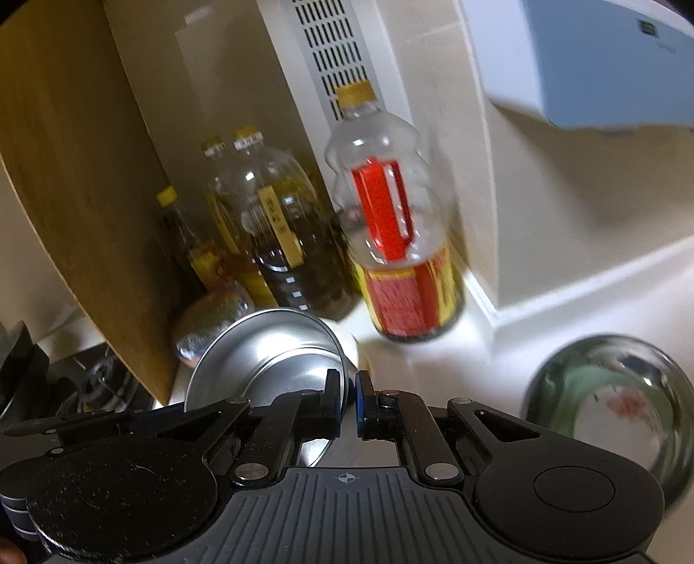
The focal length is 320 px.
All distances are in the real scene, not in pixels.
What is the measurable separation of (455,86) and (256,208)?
0.835ft

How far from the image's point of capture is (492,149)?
0.212 meters

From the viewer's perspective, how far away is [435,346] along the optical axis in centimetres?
38.1

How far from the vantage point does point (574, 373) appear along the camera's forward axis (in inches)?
10.57

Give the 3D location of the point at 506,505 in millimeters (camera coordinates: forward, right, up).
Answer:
(44, 29, -36)

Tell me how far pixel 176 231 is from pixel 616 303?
666 millimetres

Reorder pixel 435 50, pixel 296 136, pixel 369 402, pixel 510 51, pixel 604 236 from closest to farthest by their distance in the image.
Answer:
pixel 369 402 → pixel 510 51 → pixel 435 50 → pixel 604 236 → pixel 296 136

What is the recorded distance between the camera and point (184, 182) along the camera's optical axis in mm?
544

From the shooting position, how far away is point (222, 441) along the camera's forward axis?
6.9 centimetres

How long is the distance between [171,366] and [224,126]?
1.367 feet

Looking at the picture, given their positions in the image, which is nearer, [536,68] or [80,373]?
[536,68]

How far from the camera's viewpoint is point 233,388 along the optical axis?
0.190 metres

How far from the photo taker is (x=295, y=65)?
0.340 metres

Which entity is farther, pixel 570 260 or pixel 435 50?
pixel 570 260

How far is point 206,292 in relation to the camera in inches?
20.99

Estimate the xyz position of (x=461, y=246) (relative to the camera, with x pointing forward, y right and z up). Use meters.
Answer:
(0.380, 0.143, 0.067)

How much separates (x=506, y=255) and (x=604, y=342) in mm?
151

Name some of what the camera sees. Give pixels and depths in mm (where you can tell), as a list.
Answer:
- stove (96, 382): 463 mm
- glass bowl (607, 404)
- steel bowl (269, 356): 195 mm
